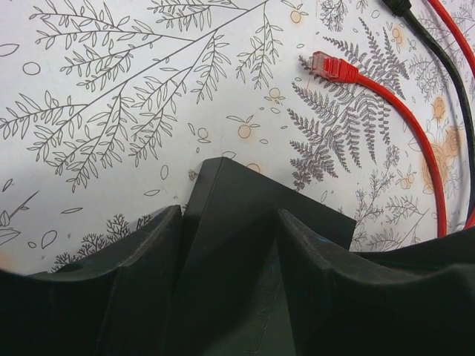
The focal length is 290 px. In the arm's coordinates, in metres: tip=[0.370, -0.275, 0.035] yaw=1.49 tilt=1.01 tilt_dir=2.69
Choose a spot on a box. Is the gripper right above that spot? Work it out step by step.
Box: at (245, 200)
Where the gripper would land: (229, 215)
Offset right in the image ≈ 0.003 m
Offset up in the image ≈ 0.008 m
Image right, in the arm's axes = (cos(yaw), sin(yaw)) = (cos(1.49), sin(1.49)) = (0.081, 0.997)
Image up, in the arm's axes = (-sin(yaw), cos(yaw)) = (-0.997, 0.081)
Move = offset right × image right + offset up × image up = 0.003 × (0.081, 0.997) + 0.008 × (-0.997, 0.081) = (-0.008, 0.004) m
Target = tip + move = (0.370, -0.275) + (-0.008, 0.004) = (0.362, -0.271) m
Distance to move = √((-0.008)² + 0.004²) = 0.009 m
Lined up (within 0.02 m)? 0.009 < 0.02, so yes
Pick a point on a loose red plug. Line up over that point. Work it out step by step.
Loose red plug: at (332, 67)
Where the gripper would land: (229, 215)
Offset right in the image ≈ 0.081 m
Offset up in the image ≈ 0.095 m
Image right, in the arm's axes = (cos(yaw), sin(yaw)) = (cos(1.49), sin(1.49)) = (0.081, 0.997)
Image up, in the arm's axes = (-sin(yaw), cos(yaw)) = (-0.997, 0.081)
Move = offset right × image right + offset up × image up = 0.081 × (0.081, 0.997) + 0.095 × (-0.997, 0.081) = (-0.088, 0.088) m
Target = tip + move = (0.370, -0.275) + (-0.088, 0.088) = (0.282, -0.187) m
Distance to move = √((-0.088)² + 0.088²) = 0.124 m
Already lined up (within 0.02 m)? 0.124 ≥ 0.02, so no
